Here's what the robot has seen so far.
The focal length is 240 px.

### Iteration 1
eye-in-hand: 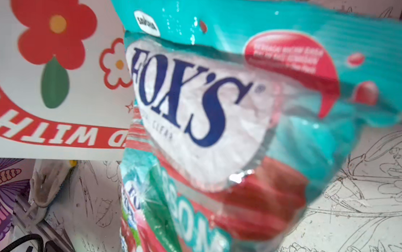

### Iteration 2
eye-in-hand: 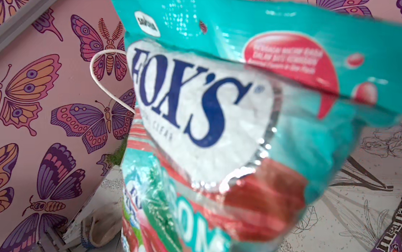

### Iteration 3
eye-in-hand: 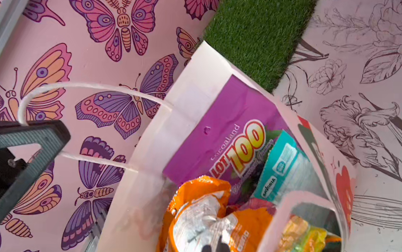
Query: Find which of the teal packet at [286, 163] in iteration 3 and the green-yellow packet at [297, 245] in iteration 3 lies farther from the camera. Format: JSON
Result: {"answer": "teal packet"}
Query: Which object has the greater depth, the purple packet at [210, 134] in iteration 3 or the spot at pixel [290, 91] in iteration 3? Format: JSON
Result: {"answer": "spot at pixel [290, 91] in iteration 3"}
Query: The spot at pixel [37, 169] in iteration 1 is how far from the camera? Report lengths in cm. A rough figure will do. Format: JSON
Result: {"answer_cm": 59}
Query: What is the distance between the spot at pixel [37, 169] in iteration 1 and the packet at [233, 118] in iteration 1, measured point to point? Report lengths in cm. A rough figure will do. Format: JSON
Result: {"answer_cm": 66}
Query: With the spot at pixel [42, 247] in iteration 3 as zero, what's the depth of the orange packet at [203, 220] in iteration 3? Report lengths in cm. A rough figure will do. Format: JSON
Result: {"answer_cm": -48}
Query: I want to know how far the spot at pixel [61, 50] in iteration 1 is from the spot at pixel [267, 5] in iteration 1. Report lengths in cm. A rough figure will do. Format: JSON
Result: {"answer_cm": 13}
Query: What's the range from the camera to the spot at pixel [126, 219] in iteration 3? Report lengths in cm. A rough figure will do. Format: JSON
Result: {"answer_cm": 24}
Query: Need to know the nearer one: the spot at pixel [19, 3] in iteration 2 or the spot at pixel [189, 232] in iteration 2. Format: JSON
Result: {"answer": "spot at pixel [189, 232] in iteration 2"}
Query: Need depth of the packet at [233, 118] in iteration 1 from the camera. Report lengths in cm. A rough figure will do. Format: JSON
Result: {"answer_cm": 6}
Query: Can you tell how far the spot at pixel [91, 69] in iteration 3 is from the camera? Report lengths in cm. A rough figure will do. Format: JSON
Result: {"answer_cm": 59}
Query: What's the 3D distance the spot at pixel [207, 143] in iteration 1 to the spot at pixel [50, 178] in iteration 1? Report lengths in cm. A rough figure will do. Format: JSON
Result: {"answer_cm": 55}
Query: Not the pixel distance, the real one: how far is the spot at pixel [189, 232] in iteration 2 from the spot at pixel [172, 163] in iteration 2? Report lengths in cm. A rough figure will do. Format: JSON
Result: {"answer_cm": 2}
